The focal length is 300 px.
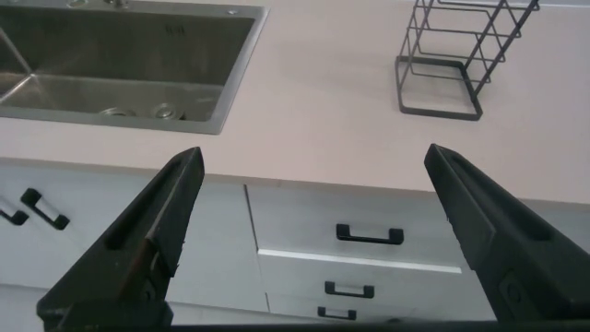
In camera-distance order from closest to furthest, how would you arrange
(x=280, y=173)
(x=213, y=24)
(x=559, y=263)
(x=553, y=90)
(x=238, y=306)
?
(x=559, y=263) → (x=280, y=173) → (x=553, y=90) → (x=213, y=24) → (x=238, y=306)

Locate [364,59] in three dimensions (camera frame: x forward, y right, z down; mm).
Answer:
(549, 131, -203)

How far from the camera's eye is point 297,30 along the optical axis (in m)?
0.624

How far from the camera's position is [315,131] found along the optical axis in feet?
1.346

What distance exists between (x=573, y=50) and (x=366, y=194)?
2.067 ft

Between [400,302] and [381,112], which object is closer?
[381,112]

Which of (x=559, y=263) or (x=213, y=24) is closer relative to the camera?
(x=559, y=263)

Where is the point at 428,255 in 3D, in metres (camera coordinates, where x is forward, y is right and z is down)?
(0.520, 0.235, 0.149)

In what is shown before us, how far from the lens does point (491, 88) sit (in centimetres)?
50.4

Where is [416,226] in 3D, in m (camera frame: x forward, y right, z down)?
(0.444, 0.182, 0.083)

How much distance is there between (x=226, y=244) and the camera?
0.535 m

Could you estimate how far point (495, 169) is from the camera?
0.376m

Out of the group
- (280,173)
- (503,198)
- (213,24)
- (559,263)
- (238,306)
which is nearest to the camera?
(559,263)

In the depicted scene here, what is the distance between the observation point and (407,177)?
0.360m

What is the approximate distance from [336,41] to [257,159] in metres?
0.354

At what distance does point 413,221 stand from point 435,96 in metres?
0.204

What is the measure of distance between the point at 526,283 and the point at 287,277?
1.952 ft

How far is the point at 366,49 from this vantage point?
1.890 feet

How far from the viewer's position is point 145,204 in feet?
0.299

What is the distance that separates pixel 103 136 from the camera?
39.6 cm

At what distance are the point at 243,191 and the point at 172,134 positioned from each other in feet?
0.400

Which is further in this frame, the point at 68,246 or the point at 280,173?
the point at 68,246

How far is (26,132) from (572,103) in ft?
2.704
